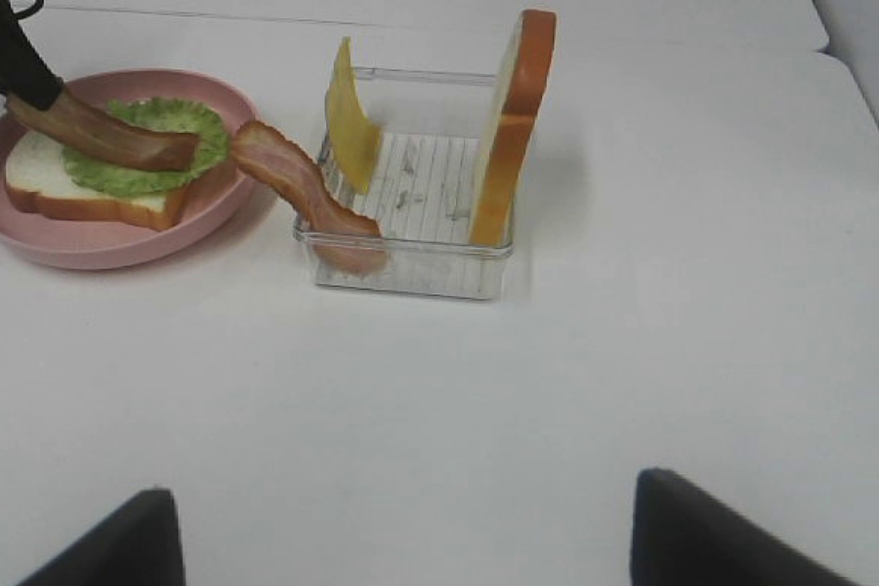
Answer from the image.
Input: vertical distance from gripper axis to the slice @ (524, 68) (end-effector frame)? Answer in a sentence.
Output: Looking through the wrist camera, the vertical separation between the gripper's forward line and the slice @ (524, 68) is 60 millimeters up.
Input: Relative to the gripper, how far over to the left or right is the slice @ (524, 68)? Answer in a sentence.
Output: To be in line with the slice @ (524, 68), the fingertips should slide 80 millimeters right.
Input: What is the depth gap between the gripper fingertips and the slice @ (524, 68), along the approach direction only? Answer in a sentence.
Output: The remaining forward travel before the fingers are even with the slice @ (524, 68) is 349 millimeters.
